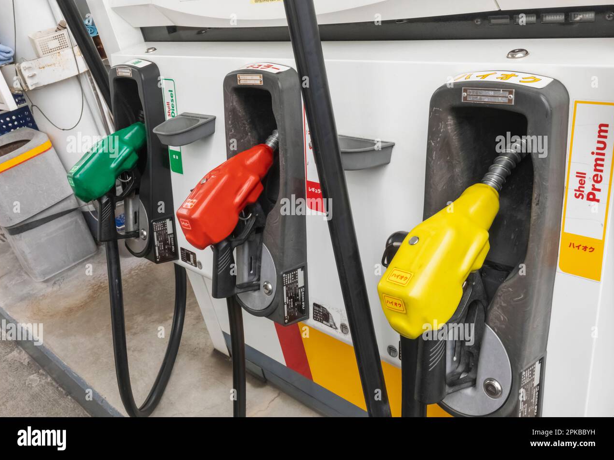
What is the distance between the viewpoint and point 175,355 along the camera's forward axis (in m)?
2.21

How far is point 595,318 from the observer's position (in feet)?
2.48

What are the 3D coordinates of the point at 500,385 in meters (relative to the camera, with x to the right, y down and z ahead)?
(0.30, 0.25, 0.83)

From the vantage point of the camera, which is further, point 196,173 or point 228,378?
point 228,378

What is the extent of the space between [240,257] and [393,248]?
40cm

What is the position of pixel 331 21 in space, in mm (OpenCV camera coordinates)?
(48, -412, 1041)

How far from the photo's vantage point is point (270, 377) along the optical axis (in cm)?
207

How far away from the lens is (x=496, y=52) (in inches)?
32.2

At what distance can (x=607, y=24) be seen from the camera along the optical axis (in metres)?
0.75

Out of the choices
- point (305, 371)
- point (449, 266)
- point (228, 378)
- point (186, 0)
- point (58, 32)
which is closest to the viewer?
point (449, 266)

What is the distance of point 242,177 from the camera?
1.06 meters

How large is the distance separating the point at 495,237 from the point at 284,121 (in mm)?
449

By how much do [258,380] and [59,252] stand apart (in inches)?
78.7

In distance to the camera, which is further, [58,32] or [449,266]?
[58,32]

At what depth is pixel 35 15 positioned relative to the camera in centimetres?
305

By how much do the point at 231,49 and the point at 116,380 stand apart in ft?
5.25

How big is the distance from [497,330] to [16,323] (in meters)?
2.77

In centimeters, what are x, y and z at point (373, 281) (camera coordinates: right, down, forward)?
(14, 11, 109)

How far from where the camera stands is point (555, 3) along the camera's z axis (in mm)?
752

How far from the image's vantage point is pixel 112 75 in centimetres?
149

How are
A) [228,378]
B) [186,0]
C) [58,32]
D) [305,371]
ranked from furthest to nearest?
1. [58,32]
2. [228,378]
3. [305,371]
4. [186,0]

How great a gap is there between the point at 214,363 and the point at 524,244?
68.2 inches

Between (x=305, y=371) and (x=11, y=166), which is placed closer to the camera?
(x=305, y=371)
